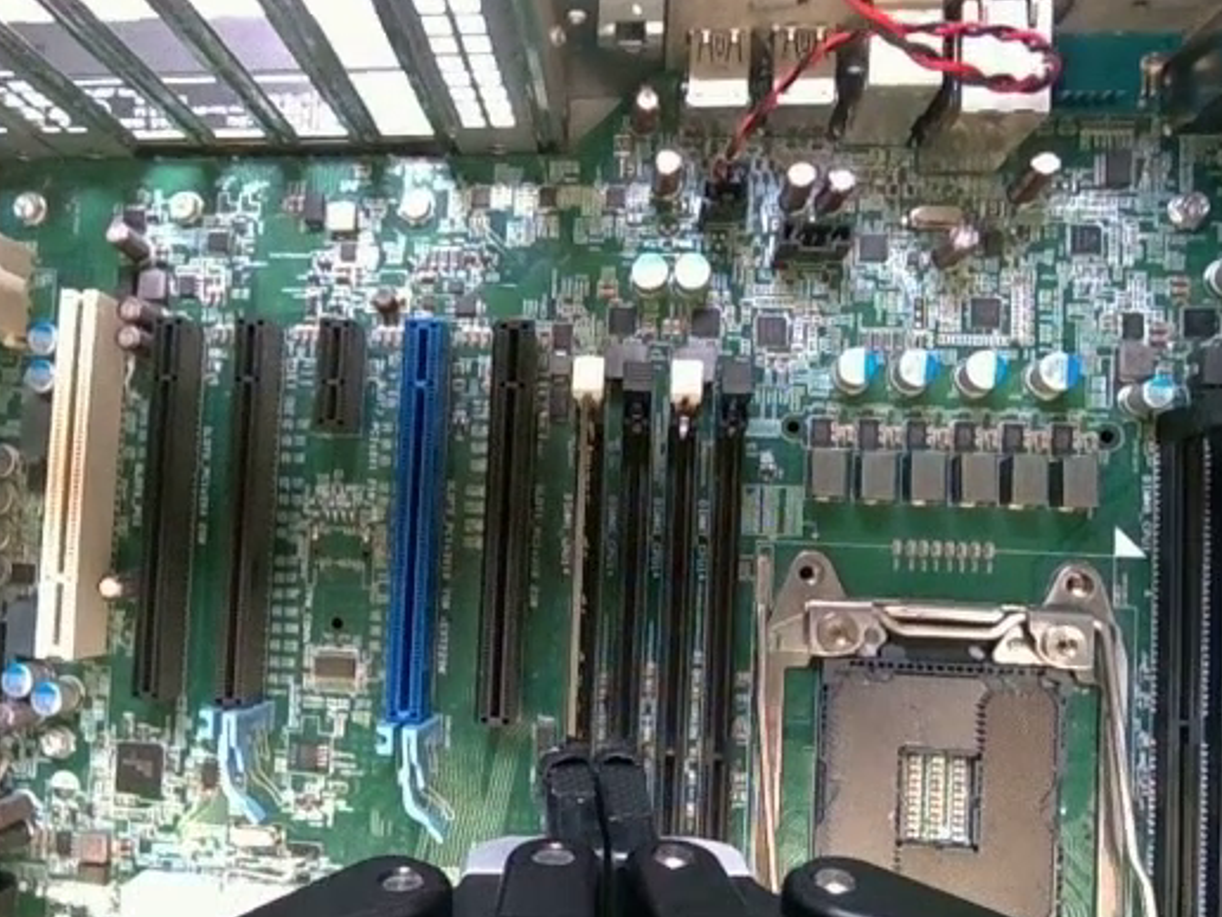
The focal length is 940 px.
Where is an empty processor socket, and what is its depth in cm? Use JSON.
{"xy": [938, 766], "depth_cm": 19.9}
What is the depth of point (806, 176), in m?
0.20
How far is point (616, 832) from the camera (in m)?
0.13
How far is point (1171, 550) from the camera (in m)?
0.19
